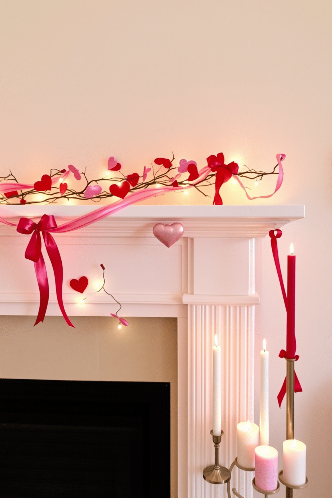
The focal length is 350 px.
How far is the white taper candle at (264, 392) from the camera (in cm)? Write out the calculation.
Edges: (264, 338), (264, 445)
Real size ≈ 26.8 cm
Size in the image = 445 − 338 = 107 px
Distance from the camera = focal length × real size ÷ size in the image = 350 × 26.8 ÷ 107 = 87.7 cm
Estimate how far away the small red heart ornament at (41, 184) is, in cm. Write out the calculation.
Edges: (34, 183), (51, 183)
Real size ≈ 5.0 cm
Size in the image = 51 − 34 = 17 px
Distance from the camera = focal length × real size ÷ size in the image = 350 × 5.0 ÷ 17 = 102.9 cm
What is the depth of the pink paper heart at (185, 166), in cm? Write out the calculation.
Edges: (179, 165), (196, 165)
Real size ≈ 4.9 cm
Size in the image = 196 − 179 = 17 px
Distance from the camera = focal length × real size ÷ size in the image = 350 × 4.9 ÷ 17 = 100.9 cm
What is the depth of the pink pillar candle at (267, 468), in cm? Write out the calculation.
Edges: (266, 445), (266, 490)
Real size ≈ 10.6 cm
Size in the image = 490 − 445 = 45 px
Distance from the camera = focal length × real size ÷ size in the image = 350 × 10.6 ÷ 45 = 82.4 cm
